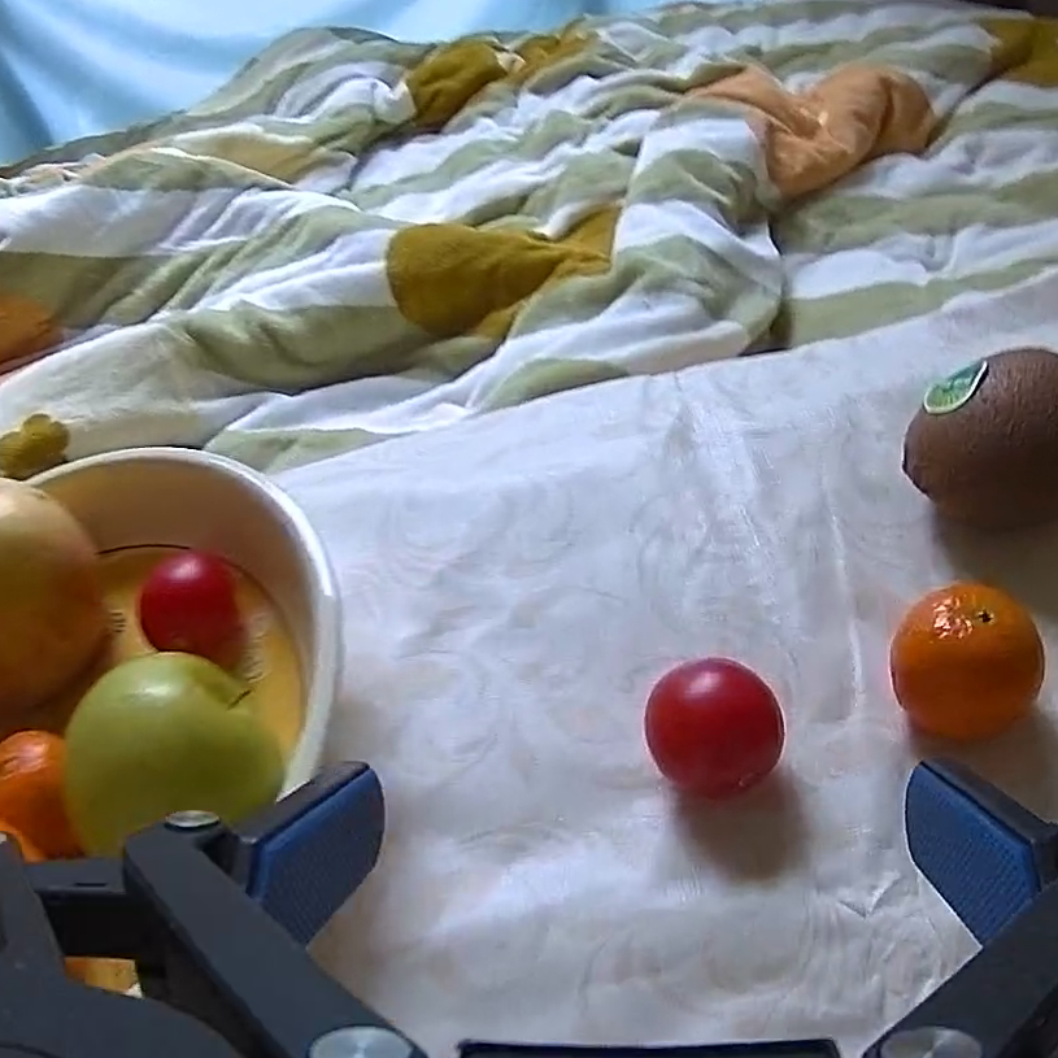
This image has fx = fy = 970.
With sorted(objs, key=lambda o: -o.x), would the red round fruit seen at (713, 715) appear after or before a detection at the image's centre column? Answer: Before.
Starting from the centre of the picture, which direction leads away from the red round fruit seen at (713, 715), right or left? Answer: Left.
If the image were flipped top to bottom before planning, on which side, right or left, would the cream bowl seen at (179, 499) appear? Answer: Left.
